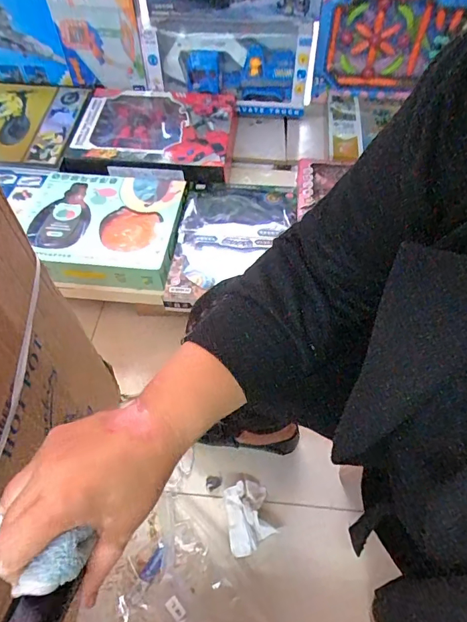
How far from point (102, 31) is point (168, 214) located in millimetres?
627

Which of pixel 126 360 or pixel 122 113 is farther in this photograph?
pixel 122 113

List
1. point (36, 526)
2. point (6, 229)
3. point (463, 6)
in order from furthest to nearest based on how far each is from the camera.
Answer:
point (463, 6)
point (6, 229)
point (36, 526)

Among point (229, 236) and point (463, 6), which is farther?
point (463, 6)

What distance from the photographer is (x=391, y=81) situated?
1.376 metres

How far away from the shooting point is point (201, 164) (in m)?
1.160

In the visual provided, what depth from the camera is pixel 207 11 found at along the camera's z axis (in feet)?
4.308

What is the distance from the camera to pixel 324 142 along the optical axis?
1.386 metres

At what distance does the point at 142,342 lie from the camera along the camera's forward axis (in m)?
1.042

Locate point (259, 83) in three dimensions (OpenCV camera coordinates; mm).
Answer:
(82, -702, 1325)

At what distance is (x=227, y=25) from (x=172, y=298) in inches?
36.38

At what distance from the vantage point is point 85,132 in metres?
1.217

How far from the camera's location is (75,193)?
3.541 feet

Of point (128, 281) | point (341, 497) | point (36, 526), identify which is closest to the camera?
point (36, 526)

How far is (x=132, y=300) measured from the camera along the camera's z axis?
100.1cm

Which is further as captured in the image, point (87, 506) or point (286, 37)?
point (286, 37)

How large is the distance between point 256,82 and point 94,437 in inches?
51.34

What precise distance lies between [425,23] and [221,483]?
4.597 ft

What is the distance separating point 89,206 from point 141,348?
0.373m

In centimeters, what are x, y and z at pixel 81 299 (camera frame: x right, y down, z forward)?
(-36.0, -2.8, 101.8)

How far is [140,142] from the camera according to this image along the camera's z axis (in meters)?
1.191

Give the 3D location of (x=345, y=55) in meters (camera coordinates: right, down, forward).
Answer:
(0.354, -0.808, 1.354)

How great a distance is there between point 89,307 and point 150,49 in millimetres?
828
